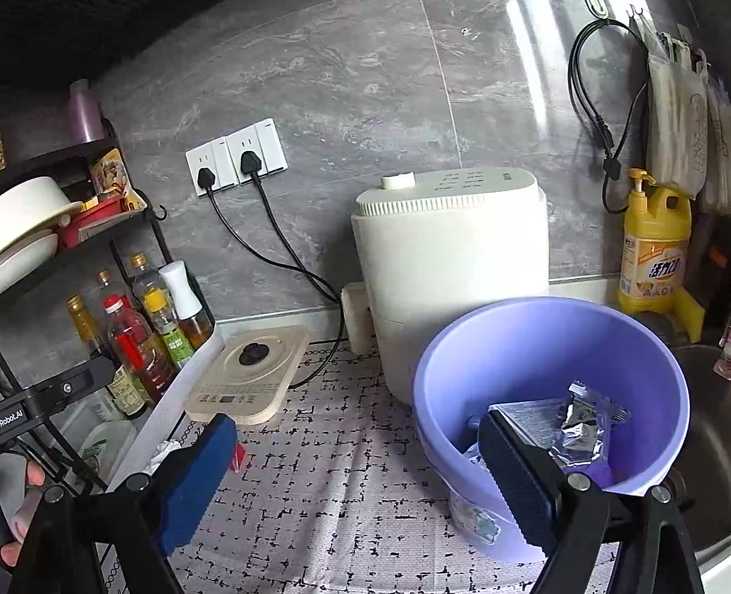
- nearer the camera, the spot at pixel (x=532, y=188) or the spot at pixel (x=254, y=285): the spot at pixel (x=532, y=188)
- estimated depth of the spot at pixel (x=487, y=254): 271 mm
- estimated depth of the spot at pixel (x=234, y=398): 450 mm
- the spot at pixel (x=113, y=250) distance to camera: 574 mm
- depth reading for the spot at pixel (x=258, y=149): 469 mm
- lens-to-spot at pixel (x=252, y=383) distance: 474 mm
- true distance the spot at pixel (x=252, y=383) to the spot at pixel (x=532, y=188): 449 mm
